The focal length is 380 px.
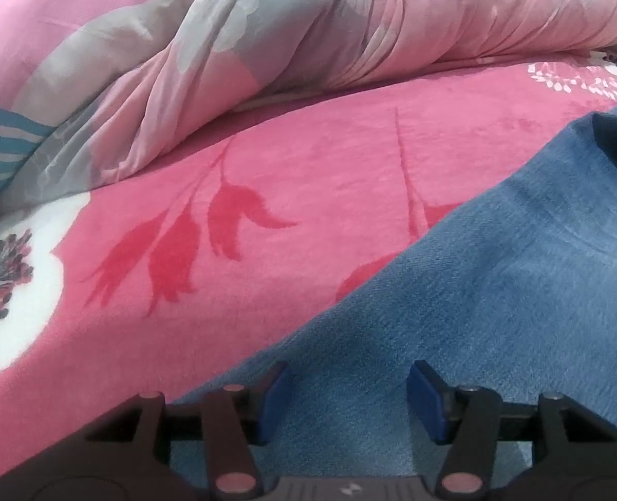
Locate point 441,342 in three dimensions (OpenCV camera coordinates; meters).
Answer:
(0.055, 0.038, 0.150)

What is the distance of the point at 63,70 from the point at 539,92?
0.458 meters

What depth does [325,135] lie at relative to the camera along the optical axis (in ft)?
0.990

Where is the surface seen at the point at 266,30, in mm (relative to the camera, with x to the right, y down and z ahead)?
(-36, -173, 267)

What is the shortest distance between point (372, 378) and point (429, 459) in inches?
1.56

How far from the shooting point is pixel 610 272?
0.157 meters

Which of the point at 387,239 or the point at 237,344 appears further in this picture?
the point at 387,239

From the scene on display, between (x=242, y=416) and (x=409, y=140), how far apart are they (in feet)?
0.820

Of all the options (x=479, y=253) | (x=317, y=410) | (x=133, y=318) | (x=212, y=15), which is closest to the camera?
(x=317, y=410)

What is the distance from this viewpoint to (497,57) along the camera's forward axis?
1.279ft

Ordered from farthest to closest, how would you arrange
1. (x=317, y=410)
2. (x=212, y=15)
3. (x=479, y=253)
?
1. (x=212, y=15)
2. (x=479, y=253)
3. (x=317, y=410)

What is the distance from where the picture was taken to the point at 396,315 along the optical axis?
0.516ft

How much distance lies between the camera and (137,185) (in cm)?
29.8

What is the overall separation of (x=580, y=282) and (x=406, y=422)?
0.114 m

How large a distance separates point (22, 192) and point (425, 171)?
0.361m

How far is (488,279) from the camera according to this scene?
0.166 meters

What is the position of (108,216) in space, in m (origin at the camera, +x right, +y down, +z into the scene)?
(-0.158, -0.029, 0.275)

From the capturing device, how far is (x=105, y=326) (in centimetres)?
20.1

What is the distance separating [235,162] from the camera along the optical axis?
29.2 cm

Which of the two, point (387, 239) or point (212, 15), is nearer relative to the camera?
point (387, 239)

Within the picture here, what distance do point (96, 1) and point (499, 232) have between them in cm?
33.8

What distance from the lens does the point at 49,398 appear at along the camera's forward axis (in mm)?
170

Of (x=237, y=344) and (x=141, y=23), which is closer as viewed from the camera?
(x=237, y=344)
